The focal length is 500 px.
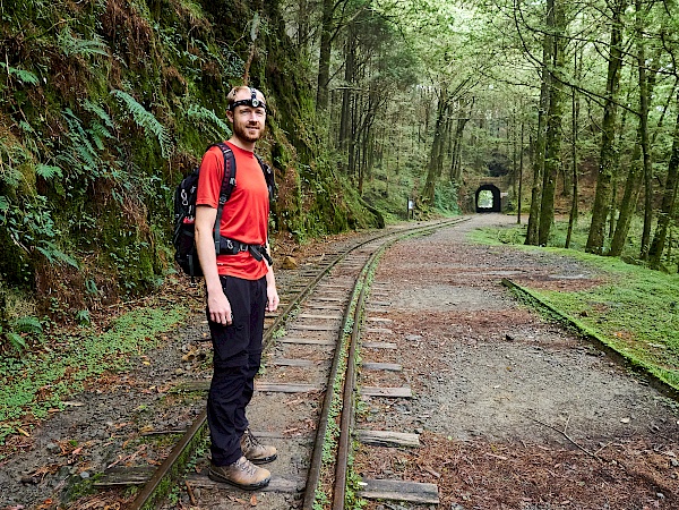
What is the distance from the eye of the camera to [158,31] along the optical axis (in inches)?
369

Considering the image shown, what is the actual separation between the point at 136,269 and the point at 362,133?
26889mm

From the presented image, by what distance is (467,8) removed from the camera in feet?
54.8

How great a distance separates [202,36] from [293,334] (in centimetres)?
870

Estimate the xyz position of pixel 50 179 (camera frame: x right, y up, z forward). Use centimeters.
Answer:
(-337, 88, 581)

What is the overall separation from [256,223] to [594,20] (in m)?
12.6

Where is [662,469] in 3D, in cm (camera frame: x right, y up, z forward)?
(225, -150, 347)

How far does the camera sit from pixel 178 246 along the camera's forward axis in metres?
2.87

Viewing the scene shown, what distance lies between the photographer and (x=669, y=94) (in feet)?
49.9

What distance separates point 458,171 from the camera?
2069 inches

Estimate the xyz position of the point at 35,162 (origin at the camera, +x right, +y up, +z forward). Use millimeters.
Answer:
(-3378, 1025, 5539)

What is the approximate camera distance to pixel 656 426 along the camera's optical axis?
4.10 meters

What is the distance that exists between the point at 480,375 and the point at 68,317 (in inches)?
178

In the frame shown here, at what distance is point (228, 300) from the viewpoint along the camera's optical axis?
2818mm

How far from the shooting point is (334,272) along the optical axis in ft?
35.4

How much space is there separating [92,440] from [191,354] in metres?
1.76

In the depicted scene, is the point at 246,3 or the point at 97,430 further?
the point at 246,3

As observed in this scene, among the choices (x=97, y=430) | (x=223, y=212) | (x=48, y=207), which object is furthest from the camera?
(x=48, y=207)

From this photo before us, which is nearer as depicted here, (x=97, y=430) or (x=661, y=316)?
(x=97, y=430)

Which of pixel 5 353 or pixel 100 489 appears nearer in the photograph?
pixel 100 489

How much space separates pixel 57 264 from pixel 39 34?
276 centimetres

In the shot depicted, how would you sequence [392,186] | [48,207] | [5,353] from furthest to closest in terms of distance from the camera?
[392,186], [48,207], [5,353]

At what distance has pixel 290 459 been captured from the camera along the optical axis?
11.2ft
